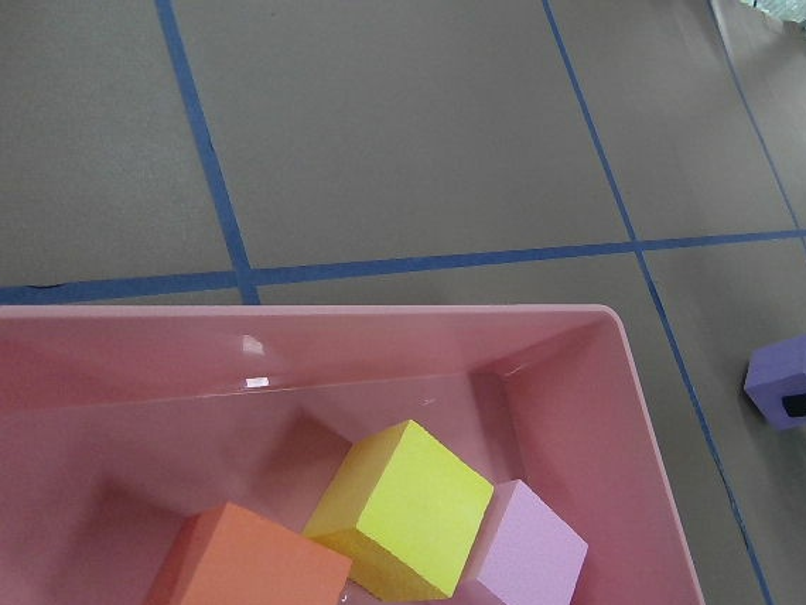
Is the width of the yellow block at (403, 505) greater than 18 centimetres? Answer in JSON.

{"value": false}

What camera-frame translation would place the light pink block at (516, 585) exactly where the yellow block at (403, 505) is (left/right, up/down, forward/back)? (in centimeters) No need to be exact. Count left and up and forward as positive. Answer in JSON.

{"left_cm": 6, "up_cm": 5, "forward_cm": -2}

